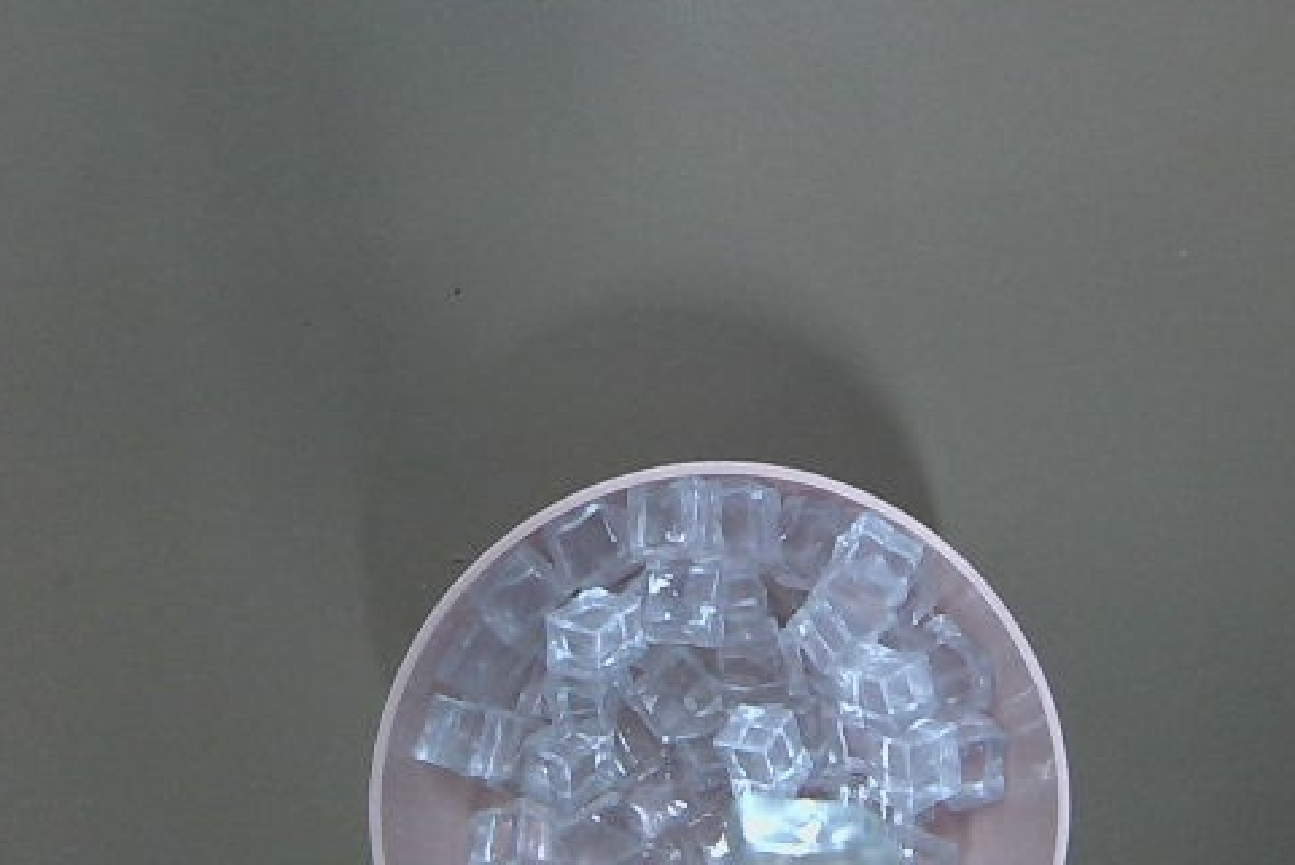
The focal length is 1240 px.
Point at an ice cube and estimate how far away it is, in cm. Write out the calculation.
Position in the image: (765, 745)
Edges: (717, 749), (803, 749)
Size in pixels = 803 - 717 = 86 px
True size ≈ 2.7 cm
Distance = focal length * true size / size in pixels = 1240 * 2.7 / 86 = 38.9 cm
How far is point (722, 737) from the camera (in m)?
0.39
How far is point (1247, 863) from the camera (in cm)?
45.0
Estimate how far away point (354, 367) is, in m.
0.44
